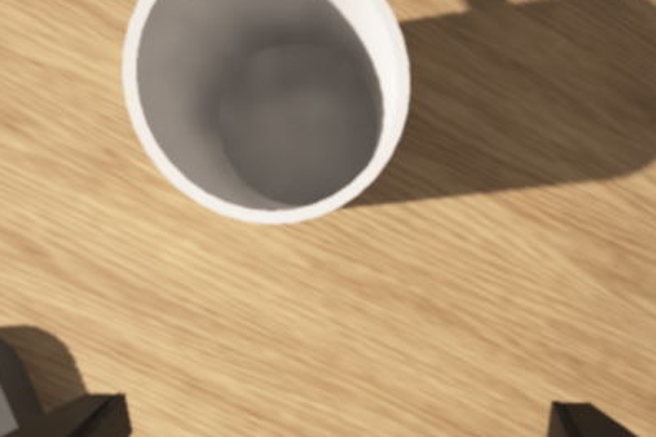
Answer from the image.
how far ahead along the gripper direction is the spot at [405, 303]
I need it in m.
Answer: 0.145
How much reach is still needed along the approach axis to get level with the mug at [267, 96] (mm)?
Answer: 156
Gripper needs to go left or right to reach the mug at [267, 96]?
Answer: left
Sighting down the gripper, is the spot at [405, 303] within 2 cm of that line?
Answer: No
